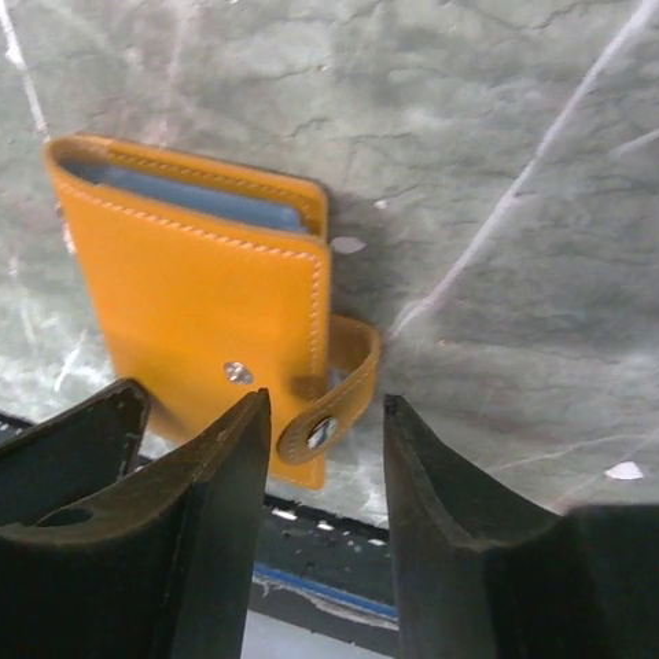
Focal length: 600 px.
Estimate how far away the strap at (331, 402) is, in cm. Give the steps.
True size ≈ 4.0 cm
Endpoints: (307, 460), (365, 324)
Size in the image = sqrt((365 - 307)^2 + (460 - 324)^2) = 148 px
Depth = focal length * true size / size in the image = 600 * 4.0 / 148 = 16.2 cm
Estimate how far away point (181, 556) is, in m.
0.067
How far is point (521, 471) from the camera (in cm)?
18.9
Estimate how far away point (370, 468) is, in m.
0.215
